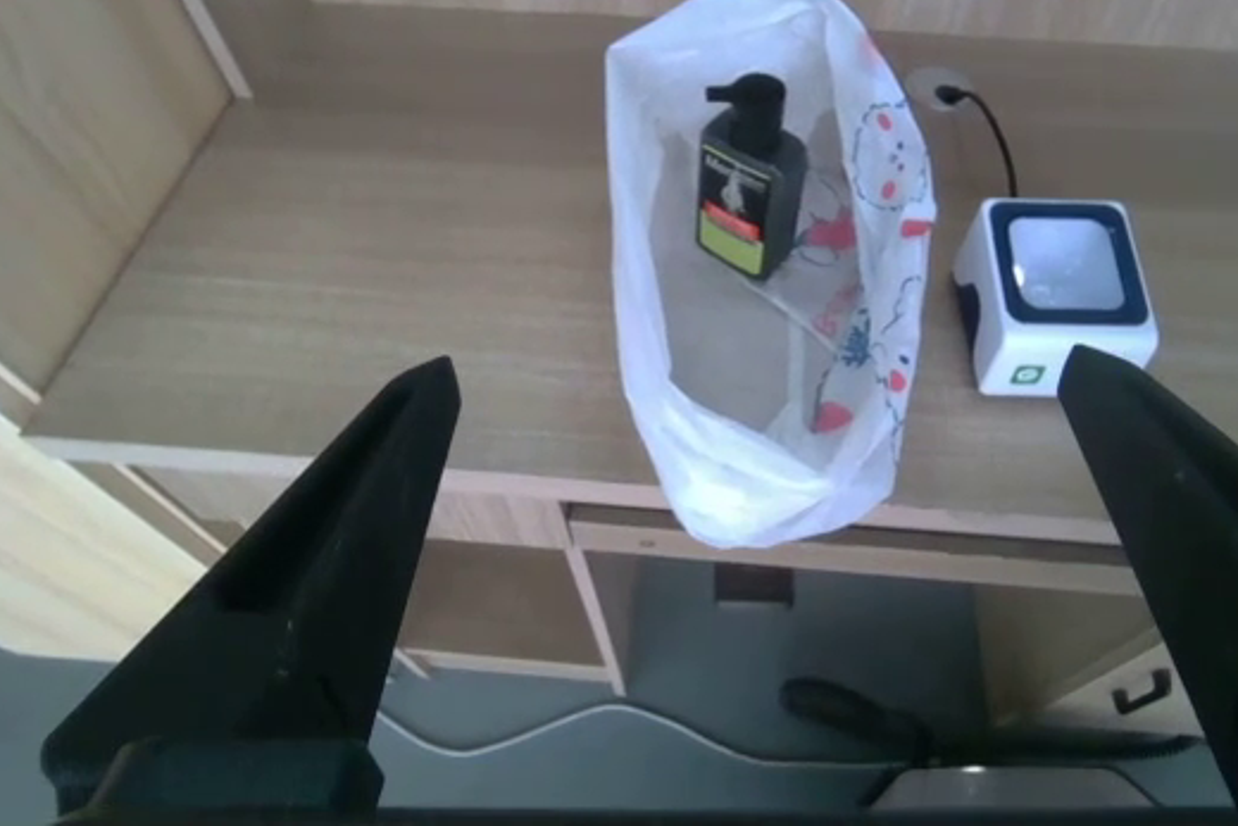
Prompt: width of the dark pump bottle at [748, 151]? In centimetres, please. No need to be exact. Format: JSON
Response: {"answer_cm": 6}

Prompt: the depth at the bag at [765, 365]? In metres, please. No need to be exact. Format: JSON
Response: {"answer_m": 0.48}

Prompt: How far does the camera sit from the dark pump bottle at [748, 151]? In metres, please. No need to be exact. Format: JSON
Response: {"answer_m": 0.44}

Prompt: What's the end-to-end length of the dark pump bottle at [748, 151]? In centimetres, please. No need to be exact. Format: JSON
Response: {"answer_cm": 12}

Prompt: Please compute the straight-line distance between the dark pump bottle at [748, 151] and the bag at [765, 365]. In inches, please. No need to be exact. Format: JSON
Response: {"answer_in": 5}

